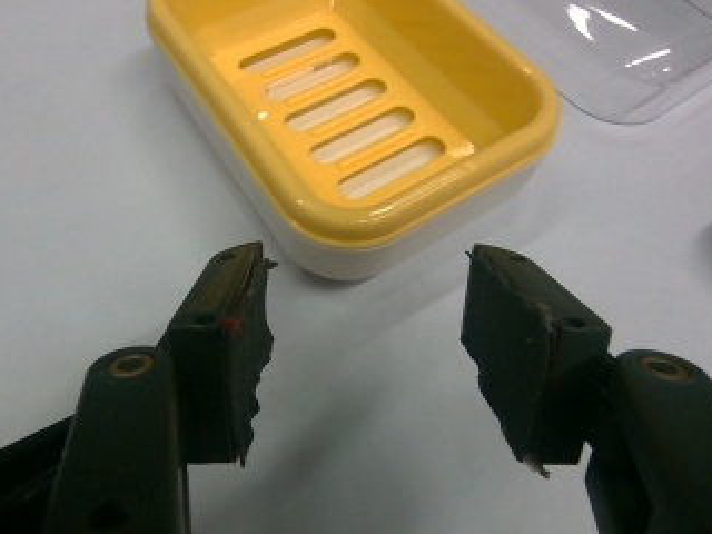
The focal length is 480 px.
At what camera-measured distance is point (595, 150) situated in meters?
0.19

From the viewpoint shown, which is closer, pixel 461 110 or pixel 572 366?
pixel 572 366

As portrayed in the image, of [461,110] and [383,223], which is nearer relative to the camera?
[383,223]

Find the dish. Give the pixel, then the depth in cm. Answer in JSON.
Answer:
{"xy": [352, 101], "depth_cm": 18.1}

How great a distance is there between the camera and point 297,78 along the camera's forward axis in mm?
183

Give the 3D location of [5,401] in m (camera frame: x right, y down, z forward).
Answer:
(-0.100, 0.039, 0.131)

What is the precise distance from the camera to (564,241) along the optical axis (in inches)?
6.64

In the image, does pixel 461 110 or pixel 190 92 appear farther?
pixel 461 110

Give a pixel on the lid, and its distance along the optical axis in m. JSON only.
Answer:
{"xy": [644, 50], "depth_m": 0.217}

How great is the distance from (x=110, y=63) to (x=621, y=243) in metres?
0.21

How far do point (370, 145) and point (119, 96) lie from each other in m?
0.10

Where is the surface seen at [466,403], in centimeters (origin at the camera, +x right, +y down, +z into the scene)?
(3.1, 3.9, 14.1)

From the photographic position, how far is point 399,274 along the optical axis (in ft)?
0.52

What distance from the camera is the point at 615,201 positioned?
17.8cm

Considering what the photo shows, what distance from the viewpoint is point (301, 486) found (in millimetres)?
127

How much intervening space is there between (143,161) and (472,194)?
0.384 feet

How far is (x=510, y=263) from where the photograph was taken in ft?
0.31

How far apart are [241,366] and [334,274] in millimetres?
66

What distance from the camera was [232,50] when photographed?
185 mm
